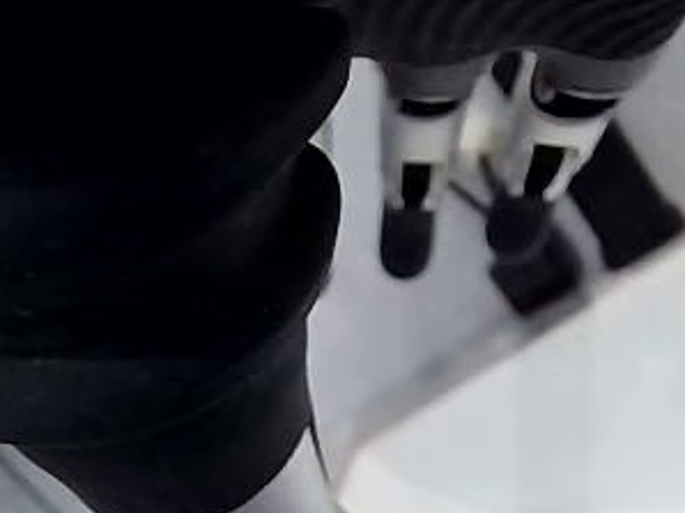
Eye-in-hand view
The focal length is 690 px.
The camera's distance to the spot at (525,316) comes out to 19.1 inches.
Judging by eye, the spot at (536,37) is 3.7 inches from the camera.
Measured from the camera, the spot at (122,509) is 2.9 inches away.
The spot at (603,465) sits 16.1 inches from the camera.
